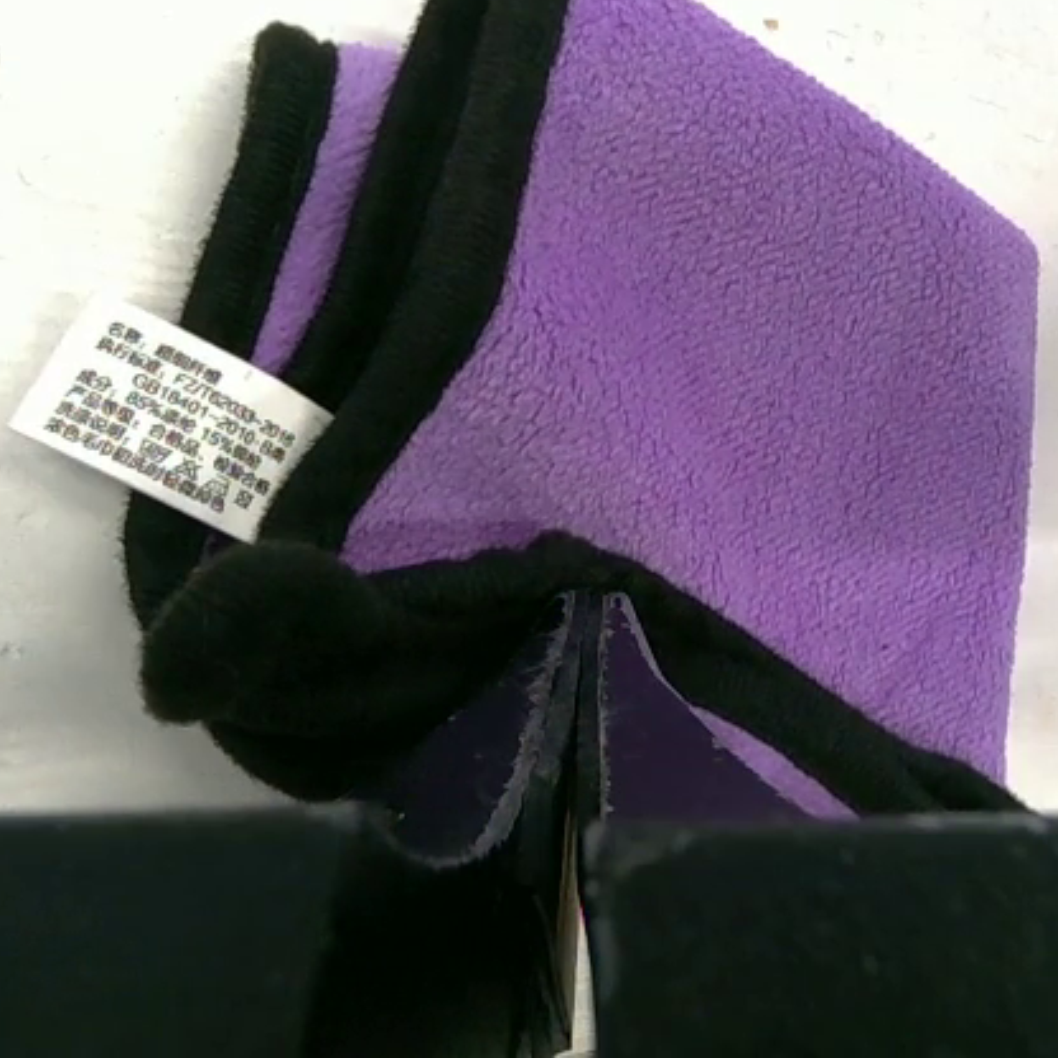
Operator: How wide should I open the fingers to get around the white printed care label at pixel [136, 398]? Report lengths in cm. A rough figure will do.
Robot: 2cm.
